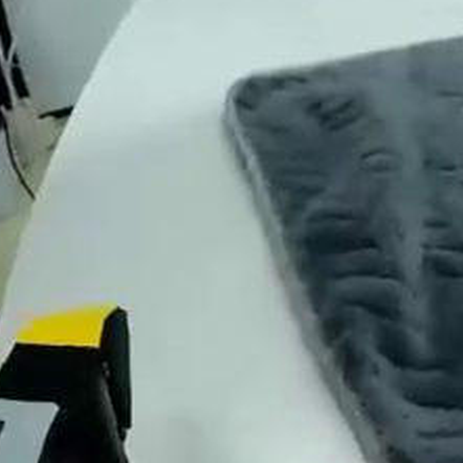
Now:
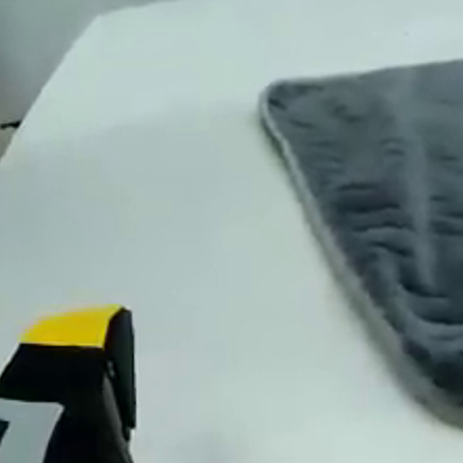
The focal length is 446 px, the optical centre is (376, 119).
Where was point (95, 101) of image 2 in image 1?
[153, 86]
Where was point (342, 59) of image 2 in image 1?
[425, 31]
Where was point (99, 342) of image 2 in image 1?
on the gripper
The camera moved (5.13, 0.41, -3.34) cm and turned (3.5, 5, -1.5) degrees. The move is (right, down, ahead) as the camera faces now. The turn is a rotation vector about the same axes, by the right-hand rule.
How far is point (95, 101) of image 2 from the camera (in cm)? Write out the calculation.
Match in image 1: (153, 86)
Lens distortion: too large to triangulate
Depth ≈ 40.5 cm
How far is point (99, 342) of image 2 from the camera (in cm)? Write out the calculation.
Match in image 1: it moves with the camera, so can't triangulate
Depth ≈ 7.7 cm
